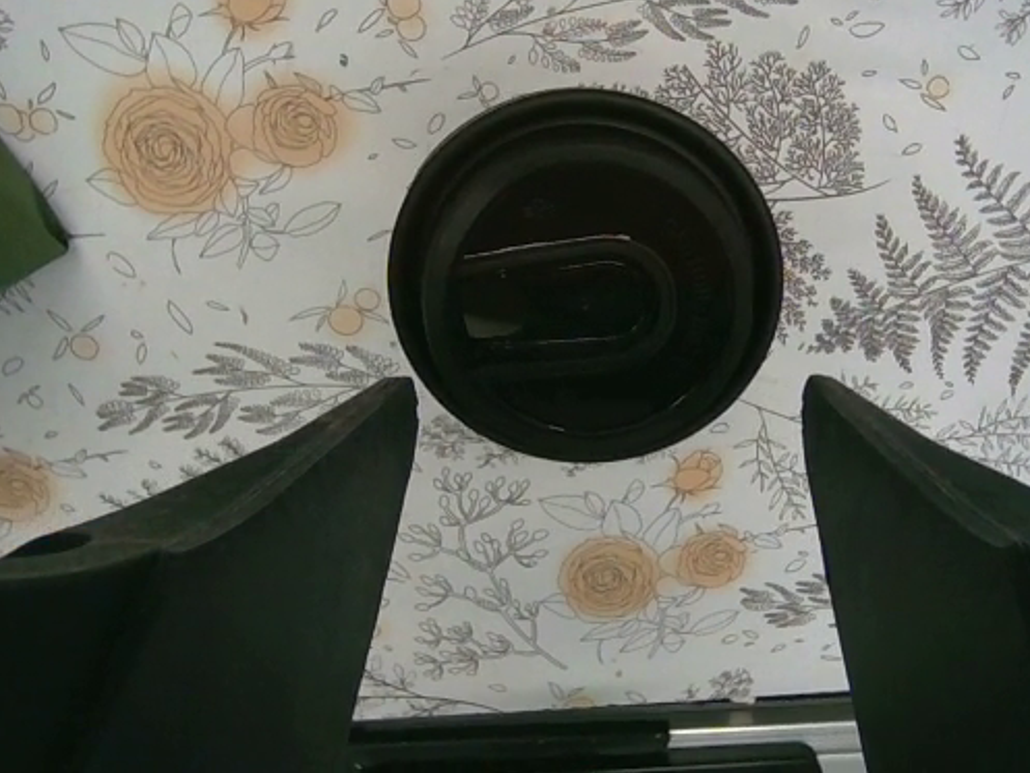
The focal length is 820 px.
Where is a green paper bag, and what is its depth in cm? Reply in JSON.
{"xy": [7, 233], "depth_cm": 23.5}
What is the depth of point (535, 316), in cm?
17.3
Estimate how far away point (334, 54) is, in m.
0.253
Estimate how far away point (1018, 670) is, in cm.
6.9
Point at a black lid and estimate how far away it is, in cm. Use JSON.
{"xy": [587, 270], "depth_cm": 16.9}
